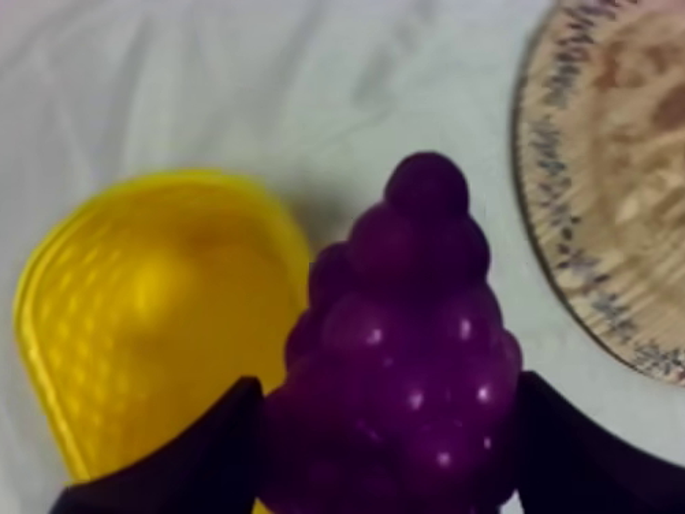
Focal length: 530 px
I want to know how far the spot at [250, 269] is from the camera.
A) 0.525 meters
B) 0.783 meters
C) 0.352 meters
C
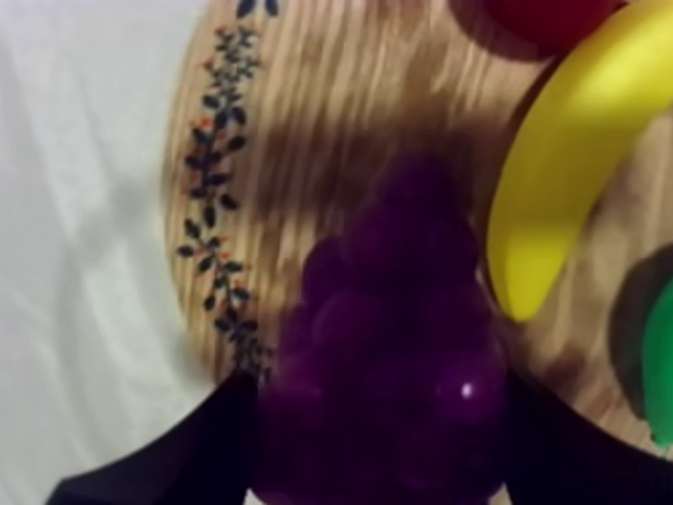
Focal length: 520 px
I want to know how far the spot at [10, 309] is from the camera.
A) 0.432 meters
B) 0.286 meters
B
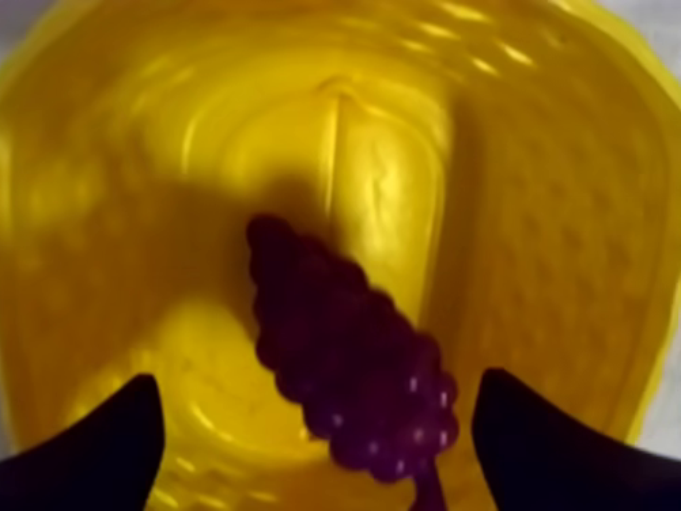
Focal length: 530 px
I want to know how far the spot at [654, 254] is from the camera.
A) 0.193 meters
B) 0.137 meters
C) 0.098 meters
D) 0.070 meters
B
